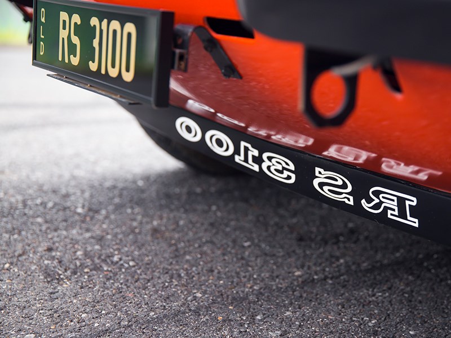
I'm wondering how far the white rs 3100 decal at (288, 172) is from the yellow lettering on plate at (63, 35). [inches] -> approx. 15 in
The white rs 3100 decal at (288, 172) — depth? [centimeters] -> approx. 118 cm
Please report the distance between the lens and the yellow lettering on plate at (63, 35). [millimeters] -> approx. 1225 mm
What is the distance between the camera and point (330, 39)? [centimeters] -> approx. 85 cm
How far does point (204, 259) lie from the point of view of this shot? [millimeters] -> approx. 1375 mm
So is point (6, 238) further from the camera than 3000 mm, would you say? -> no
